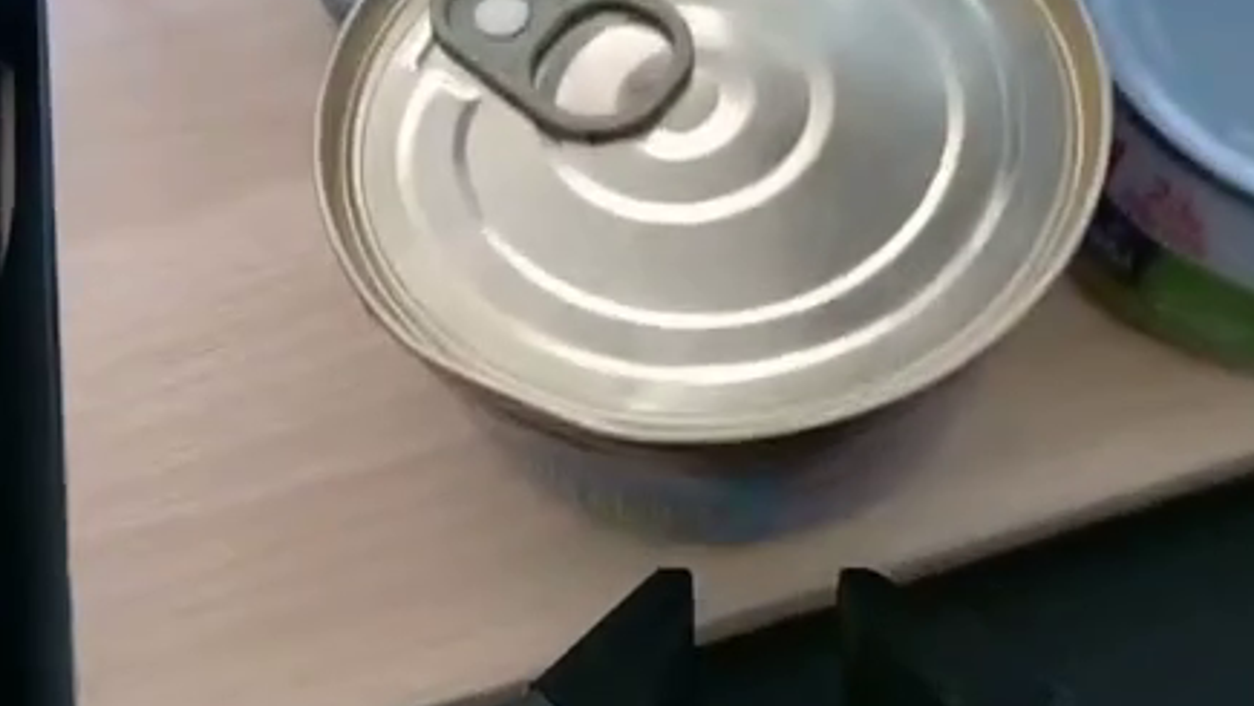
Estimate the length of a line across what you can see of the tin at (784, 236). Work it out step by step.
Real span: about 8.1 cm
Edge pixels: (330, 236), (1079, 236)
Span in pixels = 1079 - 330 = 749 px
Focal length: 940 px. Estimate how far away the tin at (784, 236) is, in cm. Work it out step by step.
Depth = focal length * real span / span in pixels = 940 * 8.1 / 749 = 10.2 cm
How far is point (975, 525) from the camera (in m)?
0.136
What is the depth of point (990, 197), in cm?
10.2
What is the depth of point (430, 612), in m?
0.135
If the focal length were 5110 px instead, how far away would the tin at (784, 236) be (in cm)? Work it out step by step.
Depth = focal length * real span / span in pixels = 5110 * 8.1 / 749 = 55.3 cm
